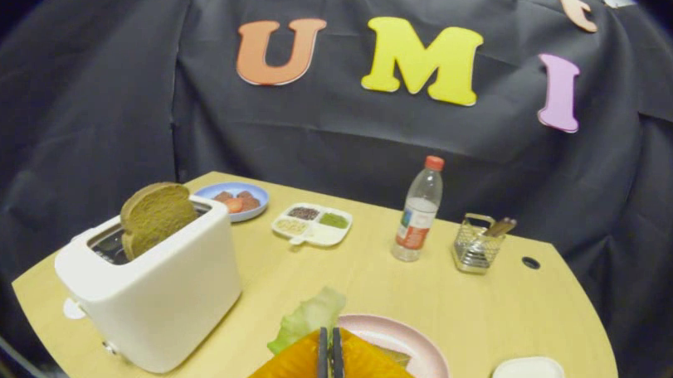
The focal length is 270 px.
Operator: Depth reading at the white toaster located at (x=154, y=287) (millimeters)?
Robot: ~177 millimeters.
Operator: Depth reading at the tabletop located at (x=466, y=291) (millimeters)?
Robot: ~417 millimeters.
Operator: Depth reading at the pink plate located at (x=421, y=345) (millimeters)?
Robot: ~262 millimeters.
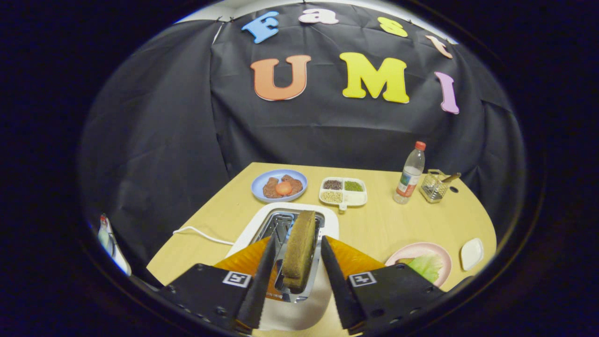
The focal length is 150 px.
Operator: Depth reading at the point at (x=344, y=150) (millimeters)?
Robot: ~749 millimeters.
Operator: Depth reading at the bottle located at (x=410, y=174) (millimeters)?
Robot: ~375 millimeters.
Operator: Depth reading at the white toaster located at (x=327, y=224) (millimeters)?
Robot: ~177 millimeters.
